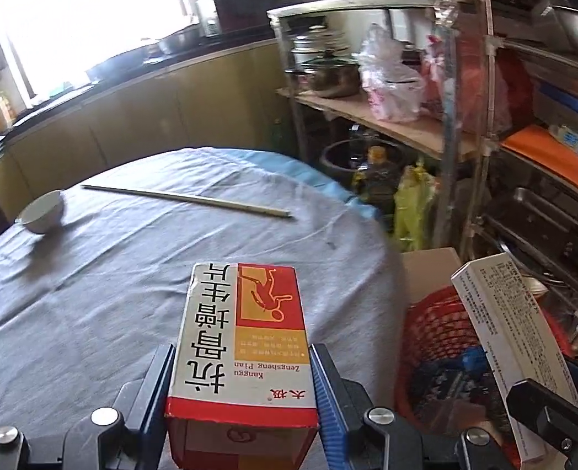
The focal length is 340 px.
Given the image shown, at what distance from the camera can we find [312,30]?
4.158 feet

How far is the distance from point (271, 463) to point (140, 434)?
6.0 centimetres

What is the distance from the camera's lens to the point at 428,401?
35.4 cm

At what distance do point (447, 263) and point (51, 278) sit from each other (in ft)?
2.26

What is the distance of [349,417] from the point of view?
0.254 feet

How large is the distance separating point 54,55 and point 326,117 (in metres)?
1.70

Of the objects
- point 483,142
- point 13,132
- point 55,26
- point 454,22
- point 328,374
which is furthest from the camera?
point 55,26

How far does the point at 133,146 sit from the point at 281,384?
1616mm

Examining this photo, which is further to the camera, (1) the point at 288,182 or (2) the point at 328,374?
(1) the point at 288,182

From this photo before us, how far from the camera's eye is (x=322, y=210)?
437mm

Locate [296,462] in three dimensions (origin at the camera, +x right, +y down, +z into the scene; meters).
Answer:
(0.006, 0.083, 0.105)

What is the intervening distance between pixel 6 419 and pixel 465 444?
1.396 ft

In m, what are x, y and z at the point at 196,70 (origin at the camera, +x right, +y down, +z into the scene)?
(-0.403, -0.779, 1.414)

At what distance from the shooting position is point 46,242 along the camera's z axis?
52.7cm

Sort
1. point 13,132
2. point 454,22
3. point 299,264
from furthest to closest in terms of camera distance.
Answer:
1. point 13,132
2. point 454,22
3. point 299,264

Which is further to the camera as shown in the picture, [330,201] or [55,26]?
[55,26]

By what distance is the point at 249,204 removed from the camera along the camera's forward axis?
48.8 centimetres

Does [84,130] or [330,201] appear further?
[84,130]

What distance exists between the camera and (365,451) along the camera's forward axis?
6.9 cm

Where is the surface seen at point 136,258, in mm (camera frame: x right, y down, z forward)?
(-212, 31, 438)

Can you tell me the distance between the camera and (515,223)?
600mm

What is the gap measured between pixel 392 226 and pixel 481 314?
33.96 inches

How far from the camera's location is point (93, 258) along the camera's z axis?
454 mm
